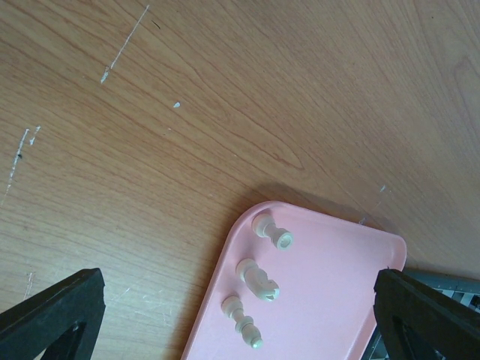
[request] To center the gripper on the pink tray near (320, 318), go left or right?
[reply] Right.
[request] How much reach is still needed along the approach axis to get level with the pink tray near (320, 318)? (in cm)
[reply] 13.4 cm.
